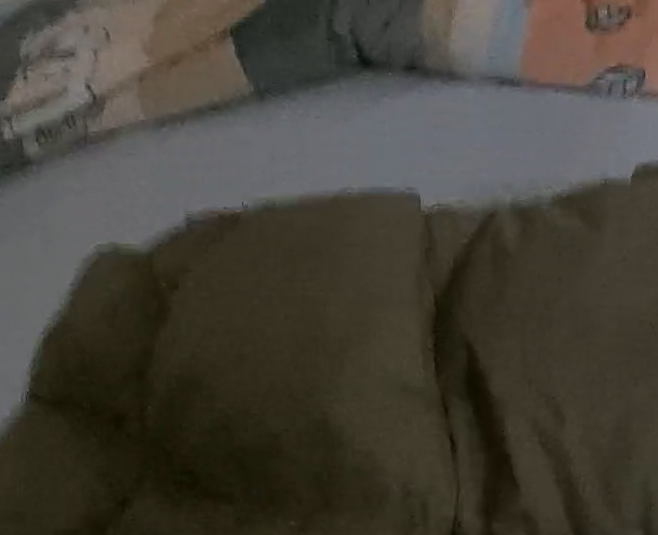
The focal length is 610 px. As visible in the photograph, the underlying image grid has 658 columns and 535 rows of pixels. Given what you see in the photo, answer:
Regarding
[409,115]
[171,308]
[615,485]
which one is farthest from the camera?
[409,115]

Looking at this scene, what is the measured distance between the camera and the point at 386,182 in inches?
16.84

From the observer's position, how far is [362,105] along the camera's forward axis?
547 mm

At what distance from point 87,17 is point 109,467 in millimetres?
711

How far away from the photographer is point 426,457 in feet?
0.380

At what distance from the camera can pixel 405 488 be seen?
112 millimetres

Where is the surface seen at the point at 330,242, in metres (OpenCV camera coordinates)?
(0.000, -0.006, 0.146)

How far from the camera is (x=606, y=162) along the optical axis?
1.339 ft

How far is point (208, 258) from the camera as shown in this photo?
15.3 cm

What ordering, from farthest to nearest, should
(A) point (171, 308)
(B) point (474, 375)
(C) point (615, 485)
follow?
(A) point (171, 308) → (B) point (474, 375) → (C) point (615, 485)

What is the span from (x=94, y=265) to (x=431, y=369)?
11.5cm

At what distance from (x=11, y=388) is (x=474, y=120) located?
390 mm

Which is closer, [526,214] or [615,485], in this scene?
[615,485]

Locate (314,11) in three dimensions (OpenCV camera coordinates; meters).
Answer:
(-0.019, -0.249, 0.559)

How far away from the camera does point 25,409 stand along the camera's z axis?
159mm

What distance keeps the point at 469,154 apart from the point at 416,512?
365mm

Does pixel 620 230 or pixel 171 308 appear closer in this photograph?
pixel 620 230

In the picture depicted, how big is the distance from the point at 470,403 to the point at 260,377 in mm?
45

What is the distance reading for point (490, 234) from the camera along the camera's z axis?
0.140m

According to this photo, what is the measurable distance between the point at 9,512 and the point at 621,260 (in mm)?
154

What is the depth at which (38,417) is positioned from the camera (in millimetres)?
154

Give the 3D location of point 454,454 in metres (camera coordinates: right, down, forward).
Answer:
(0.025, 0.037, 0.116)

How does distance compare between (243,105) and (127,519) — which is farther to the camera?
(243,105)
